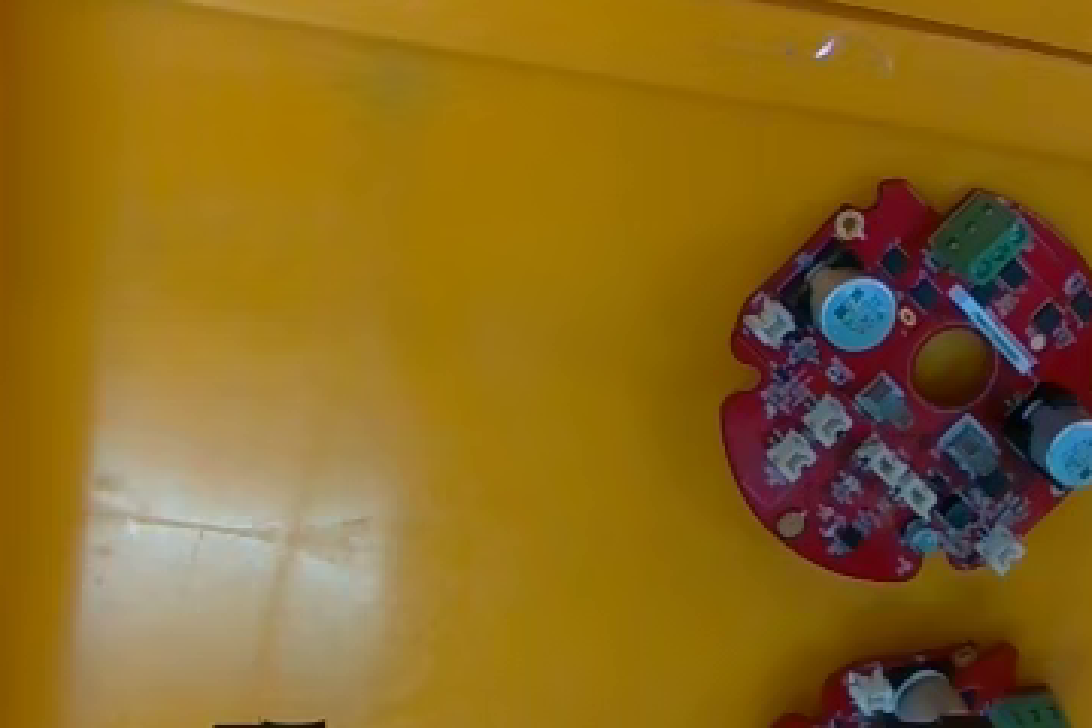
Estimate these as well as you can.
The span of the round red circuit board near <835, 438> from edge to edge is 9.1 cm.
